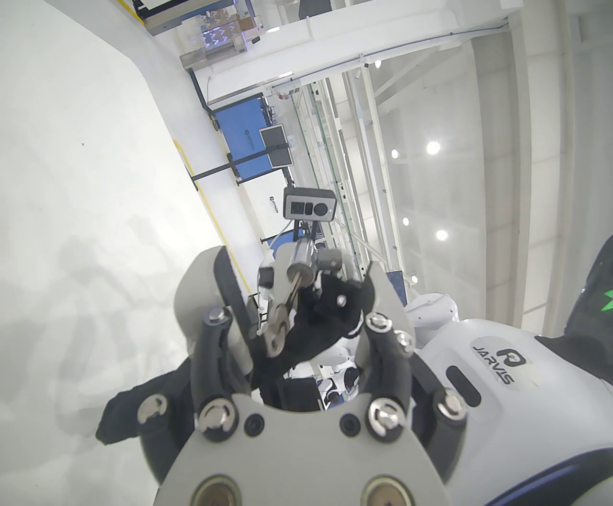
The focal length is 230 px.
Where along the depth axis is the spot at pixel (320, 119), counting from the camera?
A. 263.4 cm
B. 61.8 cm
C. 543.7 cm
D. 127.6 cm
C.
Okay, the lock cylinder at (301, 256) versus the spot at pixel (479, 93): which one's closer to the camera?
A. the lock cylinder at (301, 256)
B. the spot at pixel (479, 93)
A.
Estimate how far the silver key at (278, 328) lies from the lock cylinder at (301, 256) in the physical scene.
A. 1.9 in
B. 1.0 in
A.
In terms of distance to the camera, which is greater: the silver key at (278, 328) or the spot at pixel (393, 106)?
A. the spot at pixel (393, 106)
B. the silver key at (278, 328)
A.
